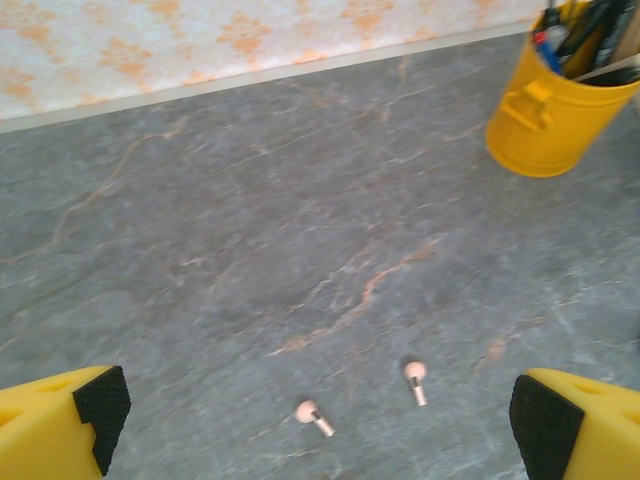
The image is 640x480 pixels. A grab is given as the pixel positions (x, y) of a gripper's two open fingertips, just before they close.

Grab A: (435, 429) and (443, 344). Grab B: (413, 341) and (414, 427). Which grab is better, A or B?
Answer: B

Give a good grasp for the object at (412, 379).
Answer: [[392, 381], [438, 384]]

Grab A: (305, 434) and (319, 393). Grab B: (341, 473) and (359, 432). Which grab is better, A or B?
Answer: A

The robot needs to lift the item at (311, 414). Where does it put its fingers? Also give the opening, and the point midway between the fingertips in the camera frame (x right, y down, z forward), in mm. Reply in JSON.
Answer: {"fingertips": [[305, 440], [330, 396]], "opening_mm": 37, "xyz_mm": [2, 139, 308]}

